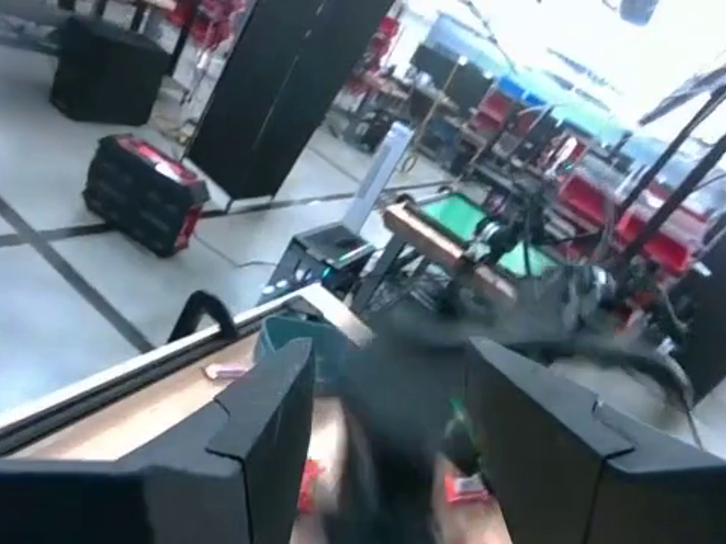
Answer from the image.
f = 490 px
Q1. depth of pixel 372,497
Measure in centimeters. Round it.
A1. 24

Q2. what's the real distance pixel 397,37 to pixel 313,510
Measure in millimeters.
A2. 5216

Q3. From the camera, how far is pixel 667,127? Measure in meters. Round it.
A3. 4.10

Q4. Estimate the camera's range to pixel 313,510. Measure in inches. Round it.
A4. 22

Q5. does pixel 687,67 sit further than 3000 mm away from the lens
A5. yes

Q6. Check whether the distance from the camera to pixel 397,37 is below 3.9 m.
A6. no

